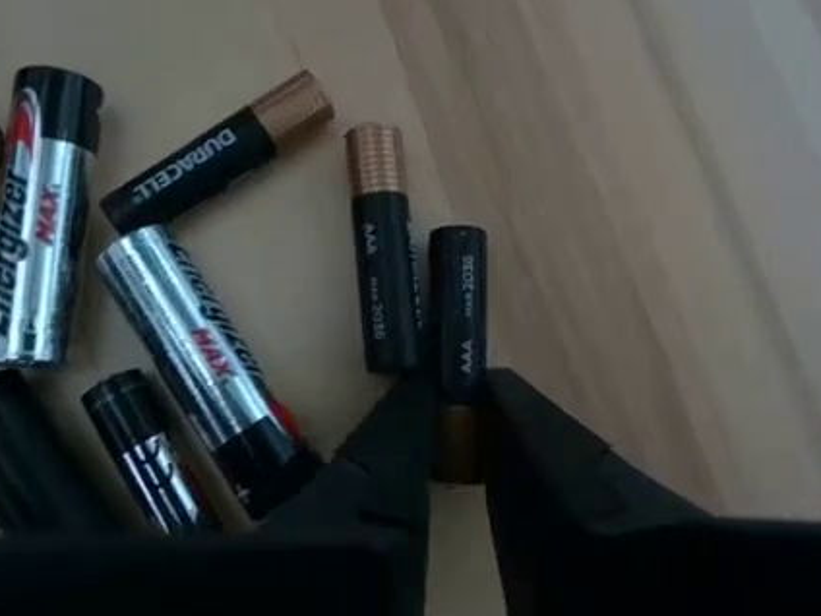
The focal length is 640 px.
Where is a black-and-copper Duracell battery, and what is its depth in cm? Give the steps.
Pixel: (264, 130)
Opposite edges: (112, 226), (322, 93)
Span in the image = √((322 - 112)² + (226 - 93)²) = 249 px
True span ≈ 4.2 cm
Distance = focal length × true span / span in the image = 640 × 4.2 / 249 = 10.8 cm
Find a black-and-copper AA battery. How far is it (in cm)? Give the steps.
Pixel: (388, 283)
Opposite edges: (374, 125), (396, 372)
Span in the image = √((396 - 374)² + (372 - 125)²) = 248 px
True span ≈ 4.3 cm
Distance = focal length × true span / span in the image = 640 × 4.3 / 248 = 11.1 cm
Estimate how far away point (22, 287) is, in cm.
9.7
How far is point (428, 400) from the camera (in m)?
0.09
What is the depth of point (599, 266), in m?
0.12
